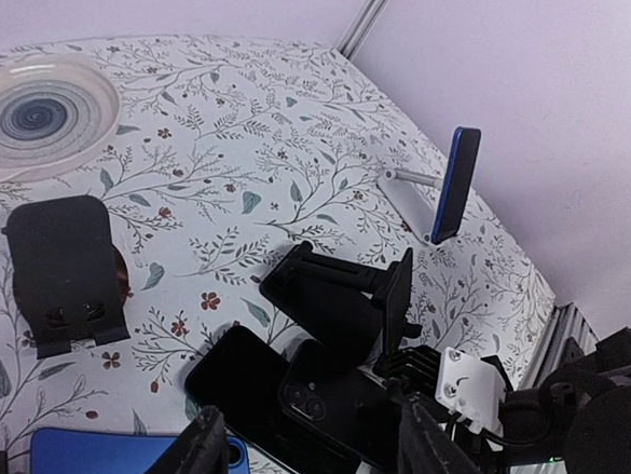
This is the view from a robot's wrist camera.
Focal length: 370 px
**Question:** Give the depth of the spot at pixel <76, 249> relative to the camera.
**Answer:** The spot at pixel <76, 249> lies at roughly 19.3 cm from the camera.

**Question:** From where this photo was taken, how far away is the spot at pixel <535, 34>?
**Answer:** The z-distance from the camera to the spot at pixel <535, 34> is 50.6 cm.

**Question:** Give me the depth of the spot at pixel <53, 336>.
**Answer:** From where the picture was taken, the spot at pixel <53, 336> is about 19.5 cm away.

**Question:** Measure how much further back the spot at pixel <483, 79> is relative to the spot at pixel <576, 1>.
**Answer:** The front-to-back separation from the spot at pixel <576, 1> back to the spot at pixel <483, 79> is 17.4 cm.

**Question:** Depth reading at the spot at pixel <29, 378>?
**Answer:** The scene depth at the spot at pixel <29, 378> is 18.2 cm.

